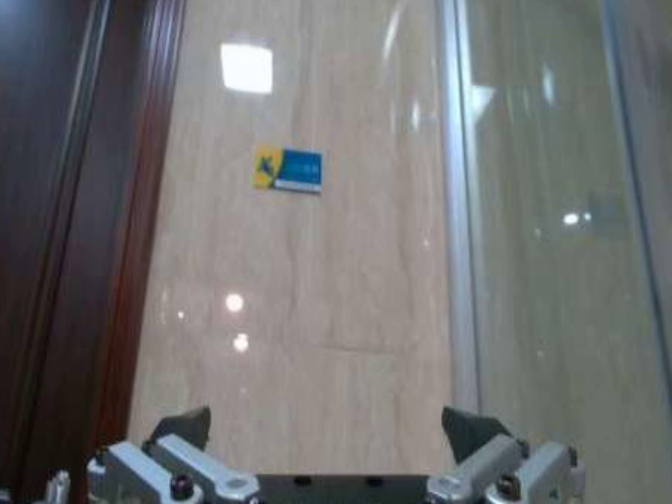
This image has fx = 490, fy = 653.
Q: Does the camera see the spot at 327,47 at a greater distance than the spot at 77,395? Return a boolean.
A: True
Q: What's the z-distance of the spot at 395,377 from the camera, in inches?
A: 34.7 inches.
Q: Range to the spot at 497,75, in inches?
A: 39.9 inches.
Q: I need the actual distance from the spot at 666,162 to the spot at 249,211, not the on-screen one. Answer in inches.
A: 25.2 inches.
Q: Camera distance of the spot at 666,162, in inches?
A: 20.4 inches.
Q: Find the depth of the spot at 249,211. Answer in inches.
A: 36.1 inches.
